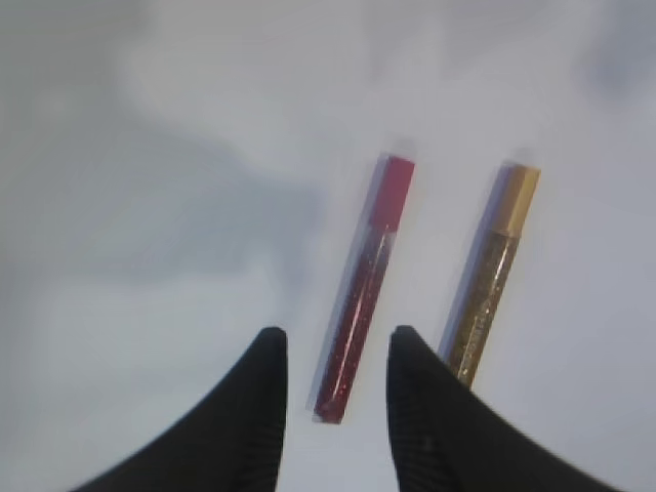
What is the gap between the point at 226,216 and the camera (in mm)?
229

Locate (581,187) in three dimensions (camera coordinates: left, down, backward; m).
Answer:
(-0.115, -0.019, -0.231)

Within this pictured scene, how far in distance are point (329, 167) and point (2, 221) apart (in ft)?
0.484

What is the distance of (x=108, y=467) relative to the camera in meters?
0.245

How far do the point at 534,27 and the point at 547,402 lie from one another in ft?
0.571

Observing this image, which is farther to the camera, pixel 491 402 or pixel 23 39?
pixel 491 402

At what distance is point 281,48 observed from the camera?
219mm

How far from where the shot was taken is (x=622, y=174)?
0.231 m

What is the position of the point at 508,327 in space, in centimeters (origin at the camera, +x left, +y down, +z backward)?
(-8.5, 4.6, -24.0)

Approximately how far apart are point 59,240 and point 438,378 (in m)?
0.197

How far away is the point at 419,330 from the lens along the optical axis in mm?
239

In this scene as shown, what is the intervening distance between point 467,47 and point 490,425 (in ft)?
0.603

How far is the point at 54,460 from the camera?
244 millimetres

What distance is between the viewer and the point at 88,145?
223mm

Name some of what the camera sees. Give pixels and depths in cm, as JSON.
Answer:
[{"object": "gold pen", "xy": [492, 271], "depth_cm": 22.4}, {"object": "red glue pen", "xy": [364, 288], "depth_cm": 22.6}]

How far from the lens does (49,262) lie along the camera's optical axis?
23.0 centimetres

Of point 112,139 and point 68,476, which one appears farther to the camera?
point 68,476
